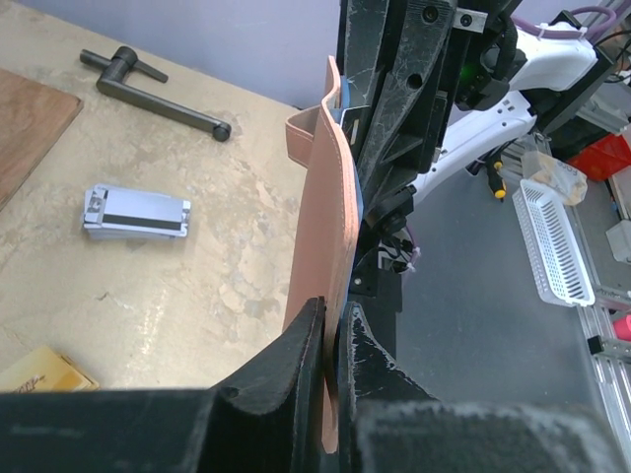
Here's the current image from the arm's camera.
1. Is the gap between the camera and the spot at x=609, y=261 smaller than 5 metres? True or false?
True.
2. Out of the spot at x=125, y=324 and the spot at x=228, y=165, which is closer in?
The spot at x=125, y=324.
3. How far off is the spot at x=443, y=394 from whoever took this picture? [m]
0.569 metres.
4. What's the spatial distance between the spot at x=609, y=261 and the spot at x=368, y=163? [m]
2.695 metres.
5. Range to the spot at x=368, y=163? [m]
0.208 metres.
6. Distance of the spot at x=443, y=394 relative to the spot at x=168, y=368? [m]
0.357 metres.
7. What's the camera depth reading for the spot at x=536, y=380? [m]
0.635 metres.
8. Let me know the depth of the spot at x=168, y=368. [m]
0.485 metres.
